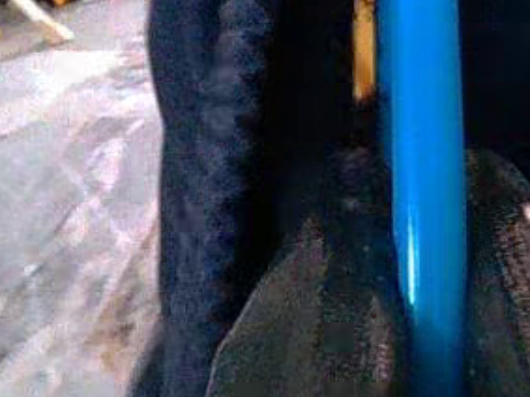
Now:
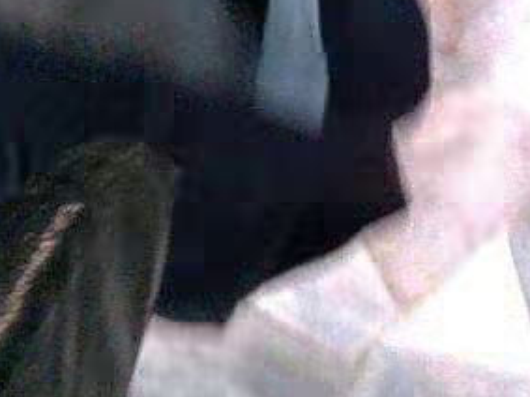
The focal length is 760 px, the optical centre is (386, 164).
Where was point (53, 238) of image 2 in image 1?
on the gripper
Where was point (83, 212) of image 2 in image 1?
on the gripper
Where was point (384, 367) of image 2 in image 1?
out of view
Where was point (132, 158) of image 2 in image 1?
on the gripper
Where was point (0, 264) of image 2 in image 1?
on the gripper
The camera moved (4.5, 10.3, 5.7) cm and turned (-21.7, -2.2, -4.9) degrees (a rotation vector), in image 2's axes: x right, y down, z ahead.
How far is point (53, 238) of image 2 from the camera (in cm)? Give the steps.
In image 1: it moves with the camera, so can't triangulate
Estimated depth ≈ 6.8 cm
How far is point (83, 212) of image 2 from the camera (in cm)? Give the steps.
In image 1: it moves with the camera, so can't triangulate
Estimated depth ≈ 7.2 cm
